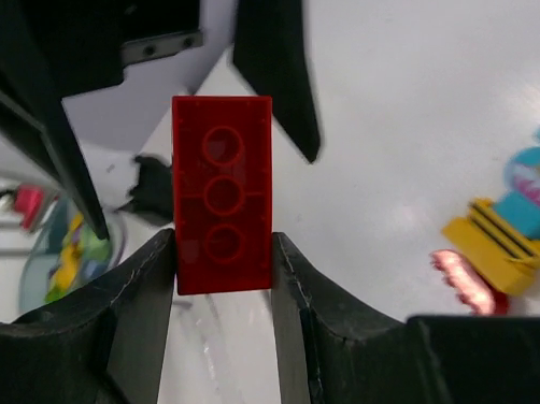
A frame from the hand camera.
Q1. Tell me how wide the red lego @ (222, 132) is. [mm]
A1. 31mm

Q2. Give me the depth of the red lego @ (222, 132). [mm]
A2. 137mm

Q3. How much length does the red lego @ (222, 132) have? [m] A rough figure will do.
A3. 0.06m

